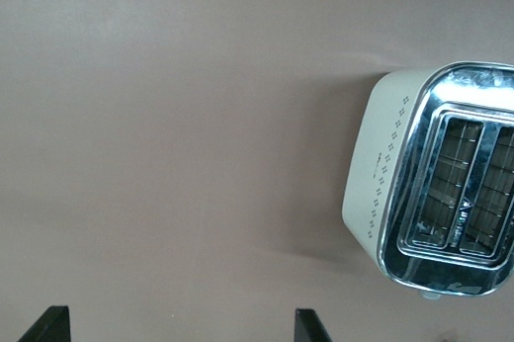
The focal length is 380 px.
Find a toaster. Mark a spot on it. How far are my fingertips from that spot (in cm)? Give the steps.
Where the fingertips would meet: pixel (185, 316), depth ≈ 16.4 cm
Toaster: pixel (436, 206), depth ≈ 42.6 cm
Forward = object depth - fingertip depth = 42.6 - 16.4 = 26.2 cm
Right of the fingertips ≈ 26.4 cm
Down from the fingertips ≈ -2.8 cm
Total distance = √(forward² + right² + down²) = √(26.2² + 26.4² + (-2.8)²) = 37.3 cm
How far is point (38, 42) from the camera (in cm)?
57.3
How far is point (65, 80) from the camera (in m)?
0.58
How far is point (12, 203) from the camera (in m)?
0.63
